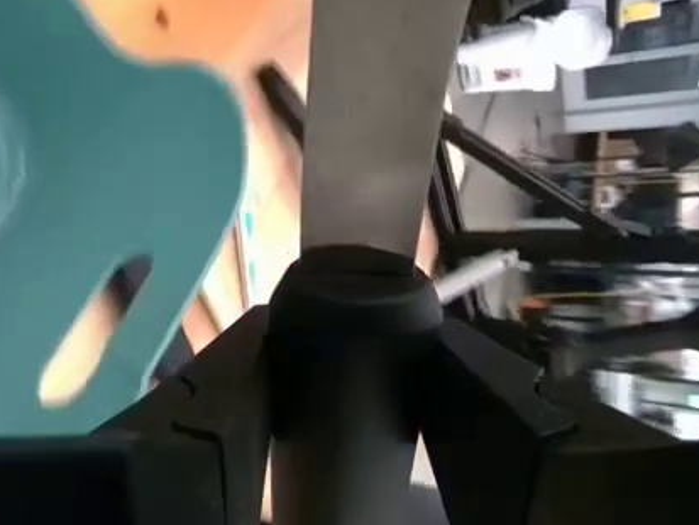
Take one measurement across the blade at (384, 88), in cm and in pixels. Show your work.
Real size ≈ 1.9 cm
Edges: (308, 83), (445, 92)
Size in pixels = √((445 − 308)² + (92 − 83)²) = 137 px
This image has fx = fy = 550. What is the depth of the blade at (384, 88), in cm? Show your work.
Distance = focal length × real size ÷ size in pixels = 550 × 1.9 ÷ 137 = 7.6 cm
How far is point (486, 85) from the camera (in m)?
3.902
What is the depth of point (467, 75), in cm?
389.9
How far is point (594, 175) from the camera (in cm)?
526.0
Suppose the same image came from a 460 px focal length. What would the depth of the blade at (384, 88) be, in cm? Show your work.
Distance = focal length × real size ÷ size in pixels = 460 × 1.9 ÷ 137 = 6.4 cm
